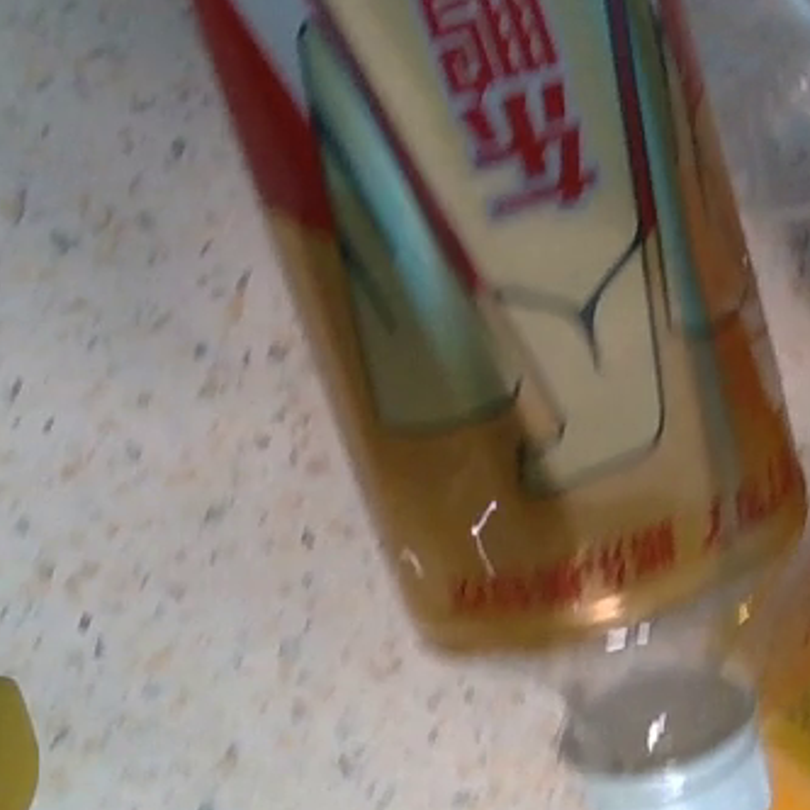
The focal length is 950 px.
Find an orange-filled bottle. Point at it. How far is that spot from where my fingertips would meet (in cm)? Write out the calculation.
Where the fingertips would meet: pixel (499, 730), depth ~ 9.3 cm
Orange-filled bottle: pixel (446, 42), depth ~ 10.9 cm
Forward = object depth - fingertip depth = 10.9 - 9.3 = 1.6 cm
Right of the fingertips ~ -0.6 cm
Down from the fingertips ~ -7.3 cm
Distance = sqrt(forward**2 + right**2 + down**2) = sqrt(1.6**2 + (-0.6)**2 + (-7.3)**2) = 7.5 cm
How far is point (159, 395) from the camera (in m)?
0.166
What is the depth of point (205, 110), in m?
0.167
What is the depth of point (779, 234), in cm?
18.7
